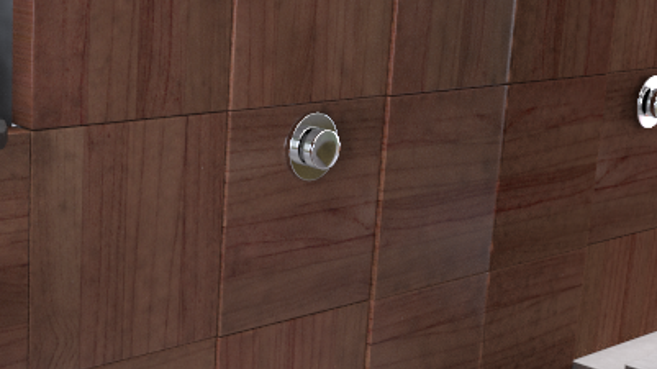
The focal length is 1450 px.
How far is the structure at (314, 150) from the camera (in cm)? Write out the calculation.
Edges: (314, 111), (314, 180)
Physical size ≈ 9.7 cm
Size in pixels = 180 - 111 = 69 px
Distance from the camera = focal length · physical size / size in pixels = 1450 · 9.7 / 69 = 203.8 cm
